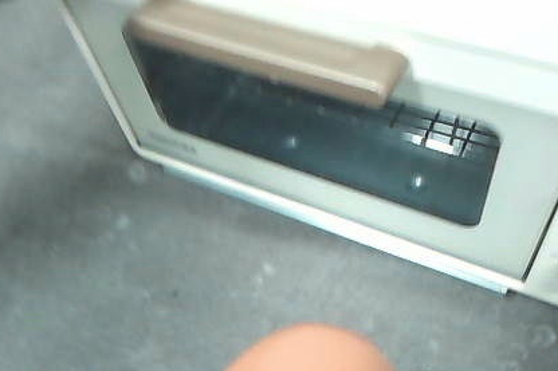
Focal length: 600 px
Operator: How wide does the handle at column 360, row 75 measure? Answer in millimeters. A rough figure will do.
Robot: ~24 mm
Operator: Tell me how far it is between the toaster oven at column 488, row 115 and the handle at column 360, row 75. Answer in millimeters. A rough figure will do.
Robot: ~64 mm
